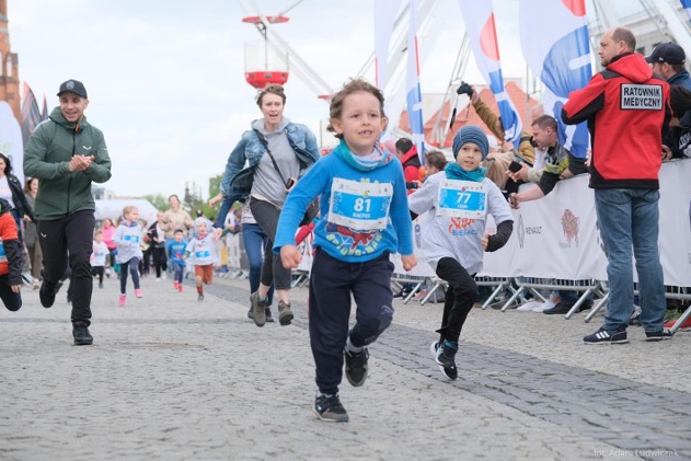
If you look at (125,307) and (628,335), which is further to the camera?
(125,307)

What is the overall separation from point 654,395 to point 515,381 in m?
0.96

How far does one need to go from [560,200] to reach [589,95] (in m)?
3.52

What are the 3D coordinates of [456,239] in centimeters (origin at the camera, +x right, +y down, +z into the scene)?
(66, 5, 760)

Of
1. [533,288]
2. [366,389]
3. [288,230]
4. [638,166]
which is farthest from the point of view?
[533,288]

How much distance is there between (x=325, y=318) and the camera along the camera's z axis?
5863 millimetres

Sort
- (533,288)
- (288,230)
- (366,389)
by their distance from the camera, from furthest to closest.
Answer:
(533,288) → (366,389) → (288,230)

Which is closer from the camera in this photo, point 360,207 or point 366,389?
point 360,207

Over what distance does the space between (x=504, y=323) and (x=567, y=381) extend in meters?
4.94

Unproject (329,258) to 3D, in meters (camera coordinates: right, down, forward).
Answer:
(-0.08, 0.13, 5.91)

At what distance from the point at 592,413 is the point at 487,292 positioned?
9349mm

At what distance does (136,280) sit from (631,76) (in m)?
12.2

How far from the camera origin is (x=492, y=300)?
1455cm

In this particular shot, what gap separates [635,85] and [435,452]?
16.4 ft

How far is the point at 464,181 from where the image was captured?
764cm

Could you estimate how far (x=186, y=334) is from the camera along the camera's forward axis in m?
11.1

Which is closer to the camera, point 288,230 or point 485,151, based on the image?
point 288,230

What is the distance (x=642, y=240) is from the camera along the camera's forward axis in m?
9.32

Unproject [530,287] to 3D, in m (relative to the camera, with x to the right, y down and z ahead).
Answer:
(1.99, 0.61, 13.62)

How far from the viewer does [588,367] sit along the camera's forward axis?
7.80 meters

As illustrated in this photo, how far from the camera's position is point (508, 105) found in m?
14.5

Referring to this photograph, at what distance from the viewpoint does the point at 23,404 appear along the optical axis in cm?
634

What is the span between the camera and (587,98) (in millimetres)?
9140
